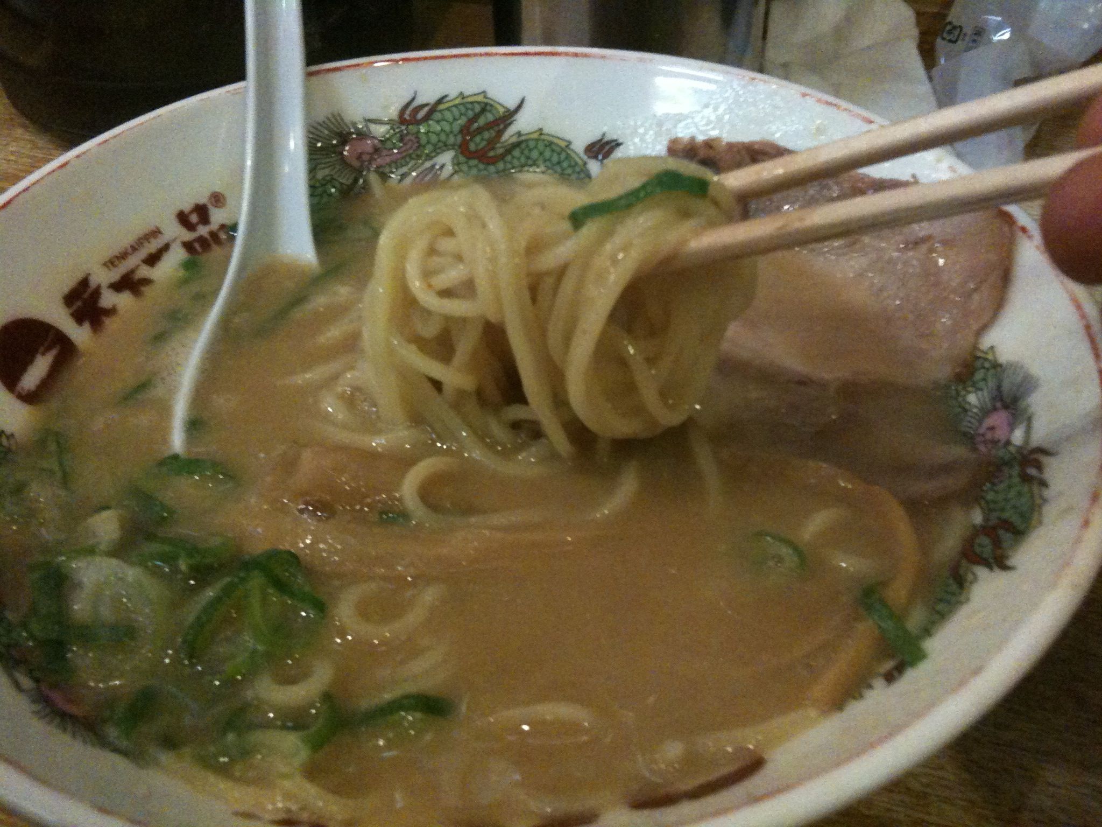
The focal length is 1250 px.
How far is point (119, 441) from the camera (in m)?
0.248
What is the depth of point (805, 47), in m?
0.352
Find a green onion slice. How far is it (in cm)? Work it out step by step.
Position in the image: (641, 194)
Endpoints: (569, 217), (706, 179)
Span in the image = √((706 − 569)² + (217 − 179)²) = 142 px
Real span ≈ 2.4 cm
Distance from the camera = focal length × real span / span in the image = 1250 × 2.4 / 142 = 21.1 cm
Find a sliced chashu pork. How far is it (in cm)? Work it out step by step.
Position in the image: (857, 336)
Endpoints: (782, 148), (904, 498)
Span in the image = √((904 − 782)² + (498 − 148)²) = 371 px
Real span ≈ 7.5 cm
Distance from the camera = focal length × real span / span in the image = 1250 × 7.5 / 371 = 25.3 cm
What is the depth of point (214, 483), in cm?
24.0
